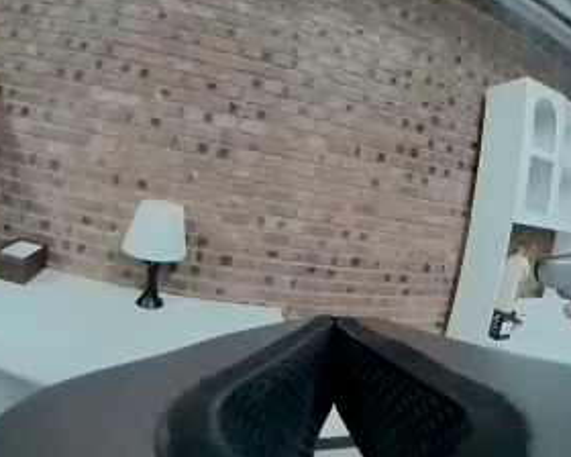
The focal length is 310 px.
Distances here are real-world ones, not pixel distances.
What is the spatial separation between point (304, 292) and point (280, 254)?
20.0cm

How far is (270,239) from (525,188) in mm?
1088

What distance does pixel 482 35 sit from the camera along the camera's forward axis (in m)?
1.23

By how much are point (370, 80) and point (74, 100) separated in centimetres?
121.2

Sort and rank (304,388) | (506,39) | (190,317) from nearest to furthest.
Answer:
(304,388)
(190,317)
(506,39)

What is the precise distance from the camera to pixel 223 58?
3.537 ft

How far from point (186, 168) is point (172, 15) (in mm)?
615

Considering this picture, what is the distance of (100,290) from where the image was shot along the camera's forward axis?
3.567 feet

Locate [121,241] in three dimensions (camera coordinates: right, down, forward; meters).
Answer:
(-0.628, 0.066, 1.152)

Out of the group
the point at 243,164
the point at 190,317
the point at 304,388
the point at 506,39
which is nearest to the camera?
the point at 304,388

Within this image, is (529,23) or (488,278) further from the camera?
(529,23)

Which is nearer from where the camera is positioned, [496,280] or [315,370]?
[315,370]

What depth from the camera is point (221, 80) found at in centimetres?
109.5

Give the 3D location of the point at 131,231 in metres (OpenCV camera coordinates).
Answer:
(-0.506, 0.022, 0.993)

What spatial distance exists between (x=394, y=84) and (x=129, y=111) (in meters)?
1.11

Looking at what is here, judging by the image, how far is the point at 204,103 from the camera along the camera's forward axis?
3.619 feet

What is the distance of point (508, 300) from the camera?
109.9cm

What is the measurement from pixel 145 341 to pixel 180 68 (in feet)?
3.10

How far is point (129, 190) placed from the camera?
112.2 cm

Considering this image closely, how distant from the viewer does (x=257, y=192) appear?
1198 mm

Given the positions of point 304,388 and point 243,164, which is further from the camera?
point 243,164

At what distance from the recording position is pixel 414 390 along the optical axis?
0.07 metres

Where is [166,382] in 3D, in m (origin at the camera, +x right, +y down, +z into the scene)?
(-0.030, 0.039, 0.076)
